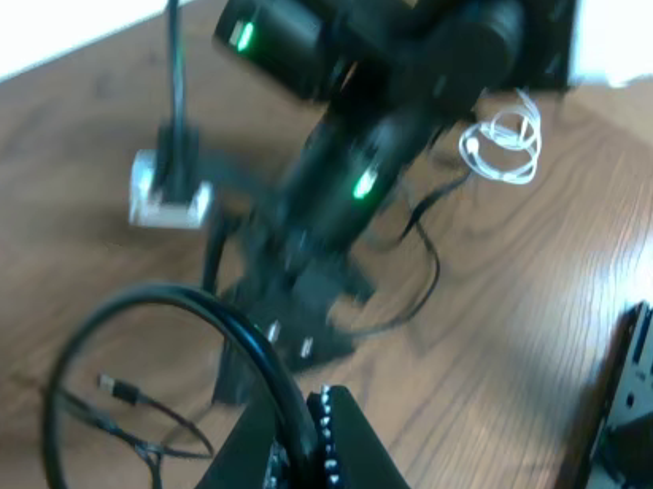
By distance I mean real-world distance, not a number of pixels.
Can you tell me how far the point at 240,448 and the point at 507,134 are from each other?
766 mm

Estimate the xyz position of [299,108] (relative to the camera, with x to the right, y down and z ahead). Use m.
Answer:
(-0.037, -0.181, 0.683)

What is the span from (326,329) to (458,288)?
1.131 ft

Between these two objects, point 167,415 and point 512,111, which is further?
point 512,111

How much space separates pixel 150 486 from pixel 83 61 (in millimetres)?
516

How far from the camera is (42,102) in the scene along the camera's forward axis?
1.896 ft

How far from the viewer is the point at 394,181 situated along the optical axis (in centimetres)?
27.7

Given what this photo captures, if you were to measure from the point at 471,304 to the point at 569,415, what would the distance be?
13.9 cm

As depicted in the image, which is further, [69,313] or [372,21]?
[69,313]

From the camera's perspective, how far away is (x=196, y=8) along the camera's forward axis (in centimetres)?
76.5

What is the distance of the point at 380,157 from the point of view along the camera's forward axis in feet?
0.867

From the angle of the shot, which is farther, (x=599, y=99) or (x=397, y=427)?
(x=599, y=99)

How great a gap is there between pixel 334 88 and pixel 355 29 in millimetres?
35

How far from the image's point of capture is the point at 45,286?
1.481 feet

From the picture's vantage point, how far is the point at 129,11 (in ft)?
2.257

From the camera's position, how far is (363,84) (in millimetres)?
263

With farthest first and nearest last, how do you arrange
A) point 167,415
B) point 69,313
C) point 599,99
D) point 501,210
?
point 599,99 → point 501,210 → point 69,313 → point 167,415

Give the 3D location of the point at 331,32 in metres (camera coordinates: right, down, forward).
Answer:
(0.002, -0.100, 0.242)

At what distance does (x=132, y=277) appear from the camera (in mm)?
478

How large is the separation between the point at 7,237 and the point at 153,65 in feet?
1.005

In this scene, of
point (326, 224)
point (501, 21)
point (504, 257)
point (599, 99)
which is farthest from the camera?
point (599, 99)

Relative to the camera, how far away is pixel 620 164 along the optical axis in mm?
785

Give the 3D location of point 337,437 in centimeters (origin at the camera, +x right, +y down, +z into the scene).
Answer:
(0.1, 2.7, 7.3)
